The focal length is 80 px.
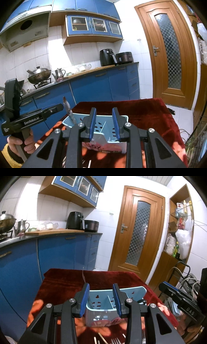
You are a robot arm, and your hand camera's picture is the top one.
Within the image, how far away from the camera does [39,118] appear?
0.102 metres

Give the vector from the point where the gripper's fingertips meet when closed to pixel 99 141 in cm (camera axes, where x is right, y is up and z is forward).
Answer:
(-1.1, -9.2, 3.9)

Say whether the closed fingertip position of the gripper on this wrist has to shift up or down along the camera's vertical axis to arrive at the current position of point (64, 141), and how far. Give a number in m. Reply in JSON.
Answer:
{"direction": "down", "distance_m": 0.019}

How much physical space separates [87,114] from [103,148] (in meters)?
0.260

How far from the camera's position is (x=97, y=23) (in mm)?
961

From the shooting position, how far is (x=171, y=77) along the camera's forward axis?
0.932 metres

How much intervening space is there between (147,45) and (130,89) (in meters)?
0.852

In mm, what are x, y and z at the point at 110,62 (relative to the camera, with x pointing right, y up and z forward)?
(110, 432, 1185)

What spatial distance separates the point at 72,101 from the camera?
731mm

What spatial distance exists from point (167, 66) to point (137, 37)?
2.455 feet

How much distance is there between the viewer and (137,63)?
133.5cm

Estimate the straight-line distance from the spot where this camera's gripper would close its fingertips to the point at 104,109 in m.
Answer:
0.314

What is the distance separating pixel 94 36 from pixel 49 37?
729mm

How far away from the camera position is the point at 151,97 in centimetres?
135.0

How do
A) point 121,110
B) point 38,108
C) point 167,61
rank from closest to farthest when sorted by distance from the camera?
point 121,110 → point 38,108 → point 167,61

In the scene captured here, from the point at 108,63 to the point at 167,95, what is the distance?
1.162 metres

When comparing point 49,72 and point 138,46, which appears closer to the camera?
point 49,72

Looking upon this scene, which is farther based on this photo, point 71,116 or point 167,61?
point 167,61

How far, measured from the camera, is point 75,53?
1.144 meters

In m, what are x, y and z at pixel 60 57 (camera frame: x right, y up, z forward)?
(-0.657, 0.496, 1.012)

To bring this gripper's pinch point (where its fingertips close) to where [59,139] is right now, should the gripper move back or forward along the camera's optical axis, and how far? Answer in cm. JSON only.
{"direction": "back", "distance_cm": 7.3}

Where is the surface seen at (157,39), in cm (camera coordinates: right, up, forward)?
(87.4, 80.8, 87.2)

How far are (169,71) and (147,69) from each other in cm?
43.1

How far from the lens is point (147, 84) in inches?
52.93

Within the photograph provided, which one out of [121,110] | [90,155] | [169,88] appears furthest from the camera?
[169,88]

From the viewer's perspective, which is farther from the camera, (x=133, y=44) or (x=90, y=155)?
(x=133, y=44)

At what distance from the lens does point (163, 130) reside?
0.189 m
